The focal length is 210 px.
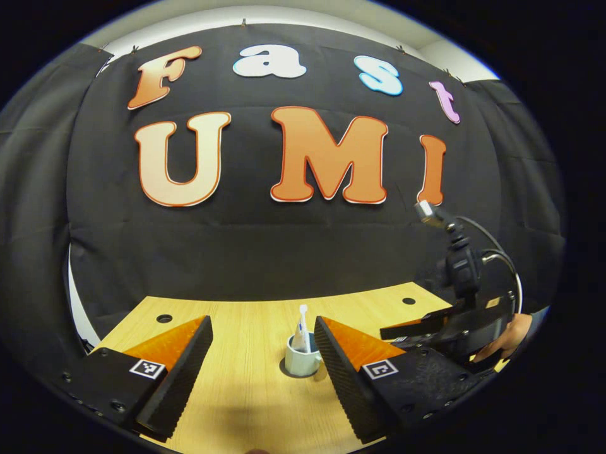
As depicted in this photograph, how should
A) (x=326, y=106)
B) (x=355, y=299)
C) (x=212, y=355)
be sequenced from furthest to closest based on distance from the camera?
(x=355, y=299) → (x=326, y=106) → (x=212, y=355)

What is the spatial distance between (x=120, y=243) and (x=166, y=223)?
20.0cm

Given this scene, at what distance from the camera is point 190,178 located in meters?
0.480

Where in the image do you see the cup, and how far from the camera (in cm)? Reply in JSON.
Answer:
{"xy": [300, 361], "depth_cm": 32.4}

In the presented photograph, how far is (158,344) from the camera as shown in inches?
2.95

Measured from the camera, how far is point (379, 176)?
604mm

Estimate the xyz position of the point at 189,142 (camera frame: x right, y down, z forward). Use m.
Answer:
(-0.303, -0.277, 0.451)

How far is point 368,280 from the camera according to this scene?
0.732 m

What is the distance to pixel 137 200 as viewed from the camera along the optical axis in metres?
0.452

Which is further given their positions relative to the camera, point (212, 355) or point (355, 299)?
point (355, 299)

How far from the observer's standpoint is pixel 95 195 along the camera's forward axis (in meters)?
0.374

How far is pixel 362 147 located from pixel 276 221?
0.370 metres

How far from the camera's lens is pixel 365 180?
0.595 meters

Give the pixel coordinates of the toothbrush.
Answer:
(303, 311)

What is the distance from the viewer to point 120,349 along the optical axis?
0.269 meters

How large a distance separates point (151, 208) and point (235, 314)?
469 millimetres

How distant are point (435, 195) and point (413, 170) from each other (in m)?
0.162

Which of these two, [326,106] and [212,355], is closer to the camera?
[212,355]

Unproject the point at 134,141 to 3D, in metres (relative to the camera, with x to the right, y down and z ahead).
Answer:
(-0.495, -0.314, 0.404)
